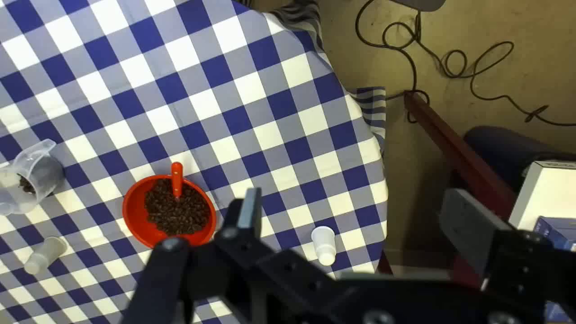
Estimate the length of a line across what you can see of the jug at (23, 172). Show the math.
Physical size ≈ 8.1 cm
Edges: (15, 156), (40, 202)
Size in pixels = √((40 - 15)² + (202 - 156)²) = 52 px
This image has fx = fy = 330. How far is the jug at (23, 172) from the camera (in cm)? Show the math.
Distance = focal length · physical size / size in pixels = 330 · 8.1 / 52 = 51.4 cm
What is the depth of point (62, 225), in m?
0.66
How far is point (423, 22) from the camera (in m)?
1.11
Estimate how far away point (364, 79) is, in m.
1.21
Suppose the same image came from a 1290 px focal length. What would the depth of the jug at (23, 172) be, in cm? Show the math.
Distance = focal length · physical size / size in pixels = 1290 · 8.1 / 52 = 200.9 cm
